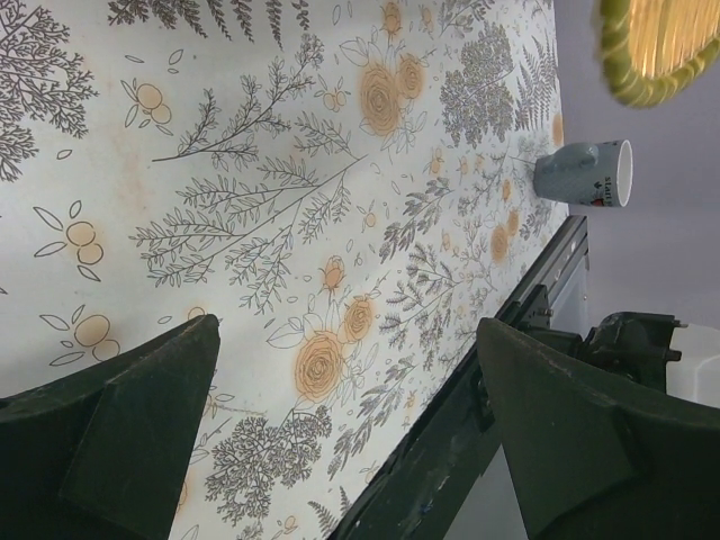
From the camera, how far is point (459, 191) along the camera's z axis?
0.373m

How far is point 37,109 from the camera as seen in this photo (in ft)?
0.485

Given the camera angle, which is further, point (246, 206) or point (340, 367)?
point (340, 367)

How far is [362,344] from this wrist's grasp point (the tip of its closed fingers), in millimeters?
144

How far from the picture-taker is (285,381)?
0.242 metres

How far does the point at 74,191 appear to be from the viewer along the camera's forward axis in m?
0.158

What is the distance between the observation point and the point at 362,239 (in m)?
0.282

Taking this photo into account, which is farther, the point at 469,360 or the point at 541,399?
the point at 469,360

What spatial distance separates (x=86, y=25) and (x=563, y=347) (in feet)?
1.483

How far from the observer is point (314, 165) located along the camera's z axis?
24.5 centimetres

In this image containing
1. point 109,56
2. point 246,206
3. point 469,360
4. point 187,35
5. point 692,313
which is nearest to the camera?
point 109,56

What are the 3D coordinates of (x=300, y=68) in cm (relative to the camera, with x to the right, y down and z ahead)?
(-2.7, -10.9, 23.3)

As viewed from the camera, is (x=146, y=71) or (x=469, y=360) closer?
(x=146, y=71)

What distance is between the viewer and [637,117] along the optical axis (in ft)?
1.821

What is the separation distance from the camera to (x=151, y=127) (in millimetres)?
177

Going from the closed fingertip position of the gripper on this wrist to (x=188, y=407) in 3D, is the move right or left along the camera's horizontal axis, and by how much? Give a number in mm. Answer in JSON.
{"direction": "left", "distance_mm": 44}

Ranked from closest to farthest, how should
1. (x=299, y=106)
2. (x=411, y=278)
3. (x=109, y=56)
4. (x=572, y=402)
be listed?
1. (x=572, y=402)
2. (x=109, y=56)
3. (x=299, y=106)
4. (x=411, y=278)

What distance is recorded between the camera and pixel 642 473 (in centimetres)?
6.5

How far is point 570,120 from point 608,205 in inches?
7.39

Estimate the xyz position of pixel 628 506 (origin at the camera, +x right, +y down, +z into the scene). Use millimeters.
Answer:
(44, 37, 70)

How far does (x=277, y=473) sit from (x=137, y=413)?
16.8 centimetres

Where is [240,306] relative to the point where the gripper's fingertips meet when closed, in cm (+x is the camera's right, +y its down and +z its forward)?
(-5.3, -0.2, 6.6)

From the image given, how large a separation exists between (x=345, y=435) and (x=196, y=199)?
0.177m

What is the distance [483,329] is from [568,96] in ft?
1.799

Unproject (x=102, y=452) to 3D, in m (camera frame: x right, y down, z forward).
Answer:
(-0.046, 0.033, 0.081)

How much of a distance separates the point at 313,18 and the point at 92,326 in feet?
0.622

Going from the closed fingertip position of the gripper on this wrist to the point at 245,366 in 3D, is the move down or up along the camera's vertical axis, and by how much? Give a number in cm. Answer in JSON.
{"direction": "down", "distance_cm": 2.8}
